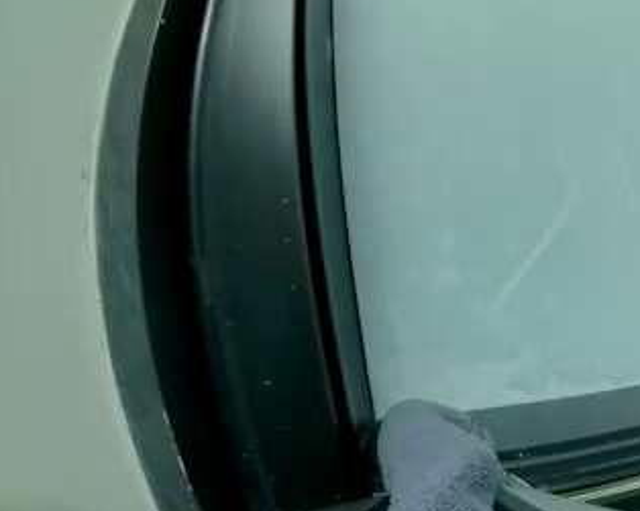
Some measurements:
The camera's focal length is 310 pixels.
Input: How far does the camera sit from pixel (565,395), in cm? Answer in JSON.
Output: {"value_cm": 13.0}
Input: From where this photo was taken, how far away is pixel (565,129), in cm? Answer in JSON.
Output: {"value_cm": 14.8}
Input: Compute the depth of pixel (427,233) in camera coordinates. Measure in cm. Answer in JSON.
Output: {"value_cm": 17.0}
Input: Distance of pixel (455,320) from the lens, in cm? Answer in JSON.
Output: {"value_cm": 16.0}
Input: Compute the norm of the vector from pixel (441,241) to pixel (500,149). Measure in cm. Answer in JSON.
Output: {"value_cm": 6.7}
